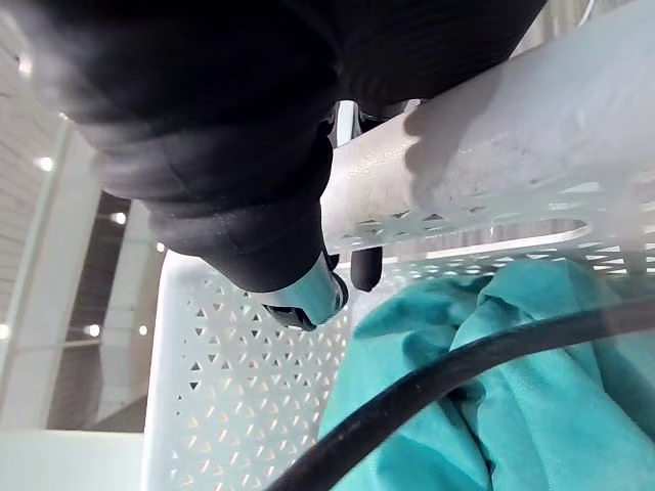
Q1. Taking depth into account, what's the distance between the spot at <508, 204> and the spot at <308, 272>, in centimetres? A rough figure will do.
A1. Straight line: 5 cm.

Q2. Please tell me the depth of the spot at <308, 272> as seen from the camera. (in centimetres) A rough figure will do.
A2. The spot at <308, 272> sits about 8 cm away.

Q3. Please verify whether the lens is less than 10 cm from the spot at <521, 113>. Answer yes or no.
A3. yes

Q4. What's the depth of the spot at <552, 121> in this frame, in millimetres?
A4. Approximately 59 mm.

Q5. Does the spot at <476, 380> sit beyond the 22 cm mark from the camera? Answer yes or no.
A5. no

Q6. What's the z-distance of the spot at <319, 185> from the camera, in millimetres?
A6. Around 64 mm.

